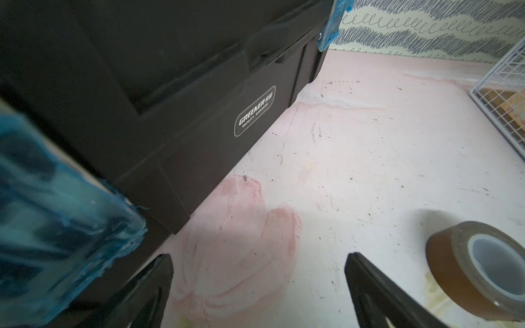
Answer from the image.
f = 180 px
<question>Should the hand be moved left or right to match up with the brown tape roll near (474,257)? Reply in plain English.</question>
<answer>To center on the brown tape roll near (474,257), the arm must translate right.</answer>
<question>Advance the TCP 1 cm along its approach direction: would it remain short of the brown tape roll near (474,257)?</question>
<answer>yes</answer>
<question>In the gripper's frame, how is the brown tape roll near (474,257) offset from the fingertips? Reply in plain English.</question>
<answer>In the end effector's frame, the offset from the fingertips to the brown tape roll near (474,257) is 14.6 cm right, 2.3 cm down and 2.0 cm forward.</answer>
